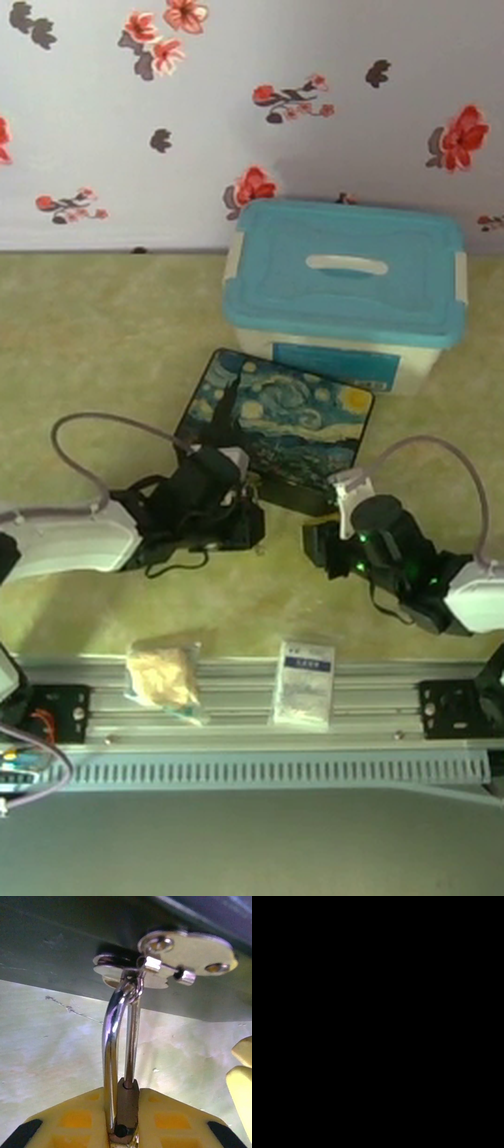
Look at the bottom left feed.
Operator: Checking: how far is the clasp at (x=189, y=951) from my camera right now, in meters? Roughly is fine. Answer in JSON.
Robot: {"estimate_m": 0.05}
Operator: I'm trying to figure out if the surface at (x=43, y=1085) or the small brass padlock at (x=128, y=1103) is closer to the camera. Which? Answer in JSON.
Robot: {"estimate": "small brass padlock at (x=128, y=1103)"}
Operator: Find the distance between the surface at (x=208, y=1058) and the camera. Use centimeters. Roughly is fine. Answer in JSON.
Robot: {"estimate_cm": 16}
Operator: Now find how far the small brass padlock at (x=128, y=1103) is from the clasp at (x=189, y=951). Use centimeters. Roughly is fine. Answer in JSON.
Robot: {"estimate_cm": 6}
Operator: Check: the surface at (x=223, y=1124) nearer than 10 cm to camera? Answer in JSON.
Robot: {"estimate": true}
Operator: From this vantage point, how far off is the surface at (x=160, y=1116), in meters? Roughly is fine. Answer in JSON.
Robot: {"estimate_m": 0.07}
